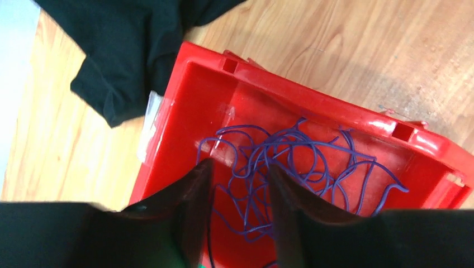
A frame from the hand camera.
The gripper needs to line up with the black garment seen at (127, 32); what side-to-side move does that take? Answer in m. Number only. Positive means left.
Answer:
+0.084
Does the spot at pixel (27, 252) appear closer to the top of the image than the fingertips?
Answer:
no
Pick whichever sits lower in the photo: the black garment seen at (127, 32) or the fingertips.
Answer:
the fingertips
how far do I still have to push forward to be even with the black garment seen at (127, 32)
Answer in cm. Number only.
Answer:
8.7
